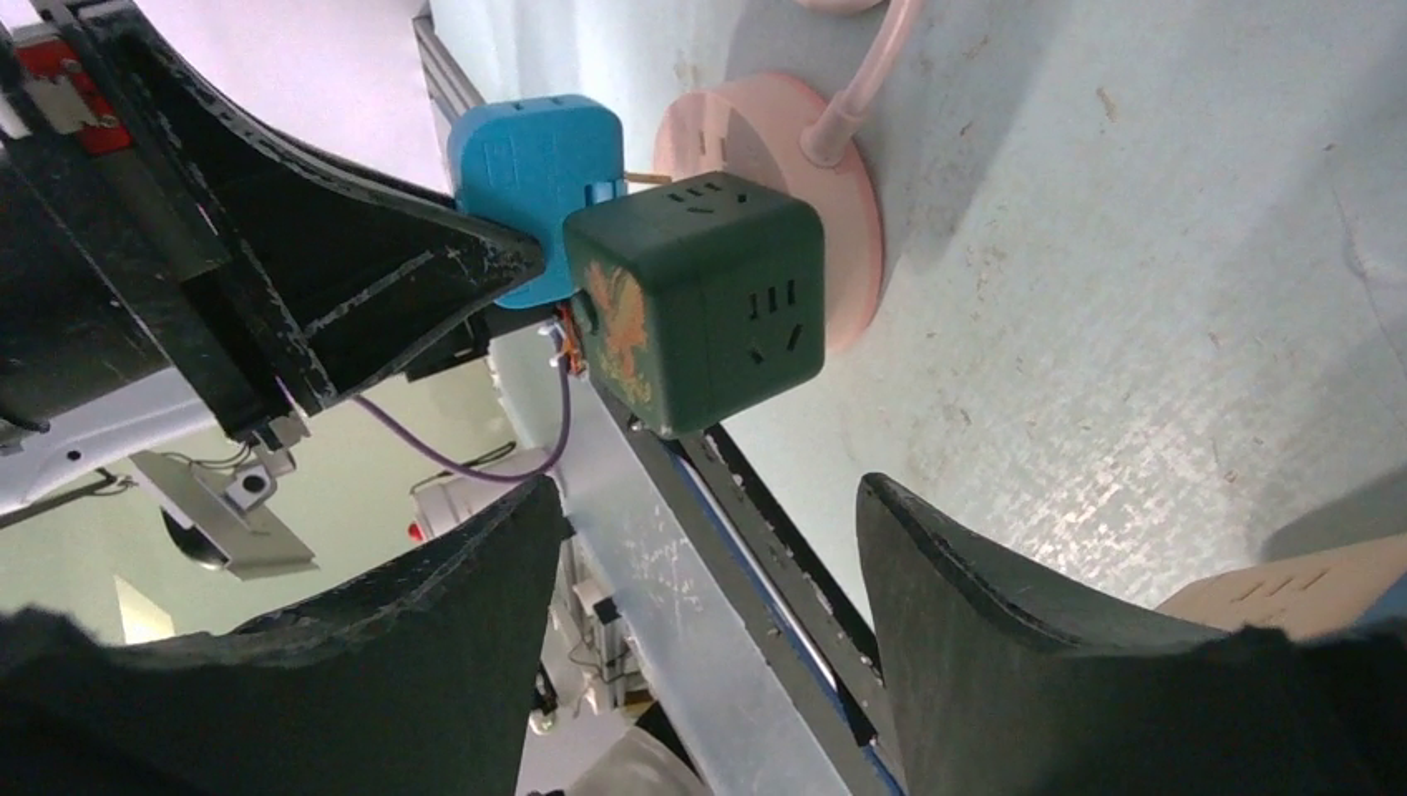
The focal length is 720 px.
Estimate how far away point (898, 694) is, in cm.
11.4
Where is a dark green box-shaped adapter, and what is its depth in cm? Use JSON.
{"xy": [696, 256], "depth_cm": 17.8}
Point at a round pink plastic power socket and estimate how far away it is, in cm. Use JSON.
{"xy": [730, 128], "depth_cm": 21.9}
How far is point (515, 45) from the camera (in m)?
0.443
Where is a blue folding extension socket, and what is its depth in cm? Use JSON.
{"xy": [535, 148], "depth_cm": 22.1}
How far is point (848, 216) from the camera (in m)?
0.213
